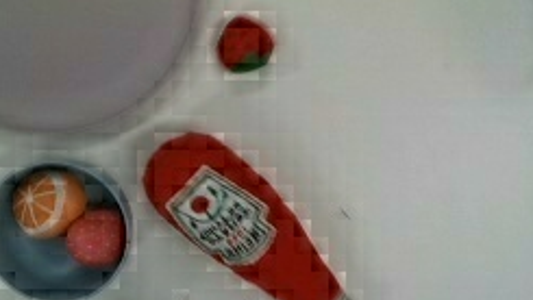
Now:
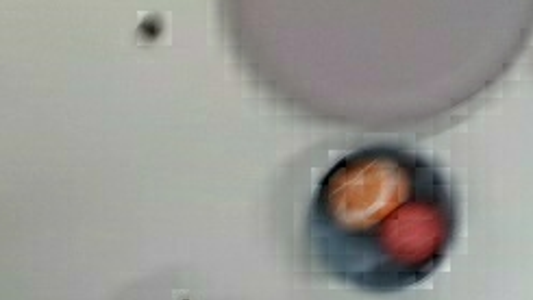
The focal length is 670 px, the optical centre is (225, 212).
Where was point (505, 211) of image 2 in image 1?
out of view
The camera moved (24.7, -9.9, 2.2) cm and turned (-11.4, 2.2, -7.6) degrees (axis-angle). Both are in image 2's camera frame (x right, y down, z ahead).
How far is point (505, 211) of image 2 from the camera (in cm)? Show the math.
In image 1: out of view, so can't triangulate
Estimated depth: about 50.2 cm
